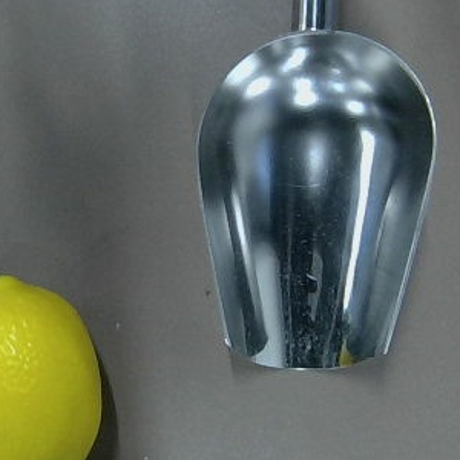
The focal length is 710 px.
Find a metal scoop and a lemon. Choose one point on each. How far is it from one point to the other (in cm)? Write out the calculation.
Metal scoop: pixel (318, 129), depth ~ 29.2 cm
Lemon: pixel (22, 362), depth ~ 28.4 cm
Difference across the image ~ 15.3 cm
Depth difference = 29.2 - 28.4 = 0.8 cm
Straight-line distance = sqrt(difference across the image**2 + depth difference**2) = sqrt(15.3**2 + 0.8**2) = 15.3 cm
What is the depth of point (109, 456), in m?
0.34
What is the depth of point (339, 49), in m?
0.29
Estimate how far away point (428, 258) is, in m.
0.33
